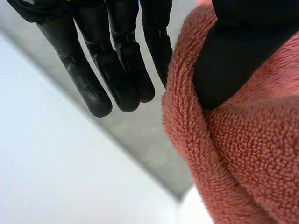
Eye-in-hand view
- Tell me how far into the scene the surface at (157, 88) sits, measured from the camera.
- 48.0 cm
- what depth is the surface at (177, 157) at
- 52.3 cm
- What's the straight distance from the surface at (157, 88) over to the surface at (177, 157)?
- 20.5 cm
